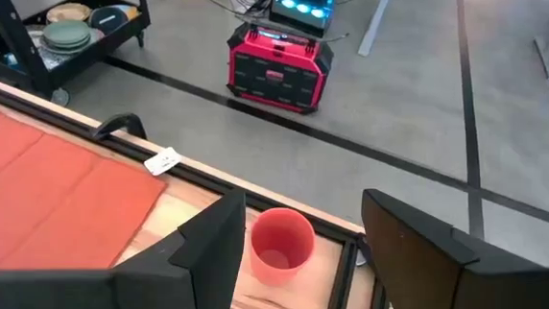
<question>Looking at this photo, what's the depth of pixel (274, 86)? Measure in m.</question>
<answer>Approx. 1.76 metres</answer>
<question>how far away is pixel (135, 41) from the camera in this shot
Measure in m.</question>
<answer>Approx. 2.13 metres</answer>
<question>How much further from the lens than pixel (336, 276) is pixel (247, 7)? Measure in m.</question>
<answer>Approx. 2.19 metres</answer>
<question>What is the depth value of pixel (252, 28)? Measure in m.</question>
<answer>Approx. 1.69 metres</answer>
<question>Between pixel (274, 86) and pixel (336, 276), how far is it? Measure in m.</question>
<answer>Approx. 1.43 metres</answer>
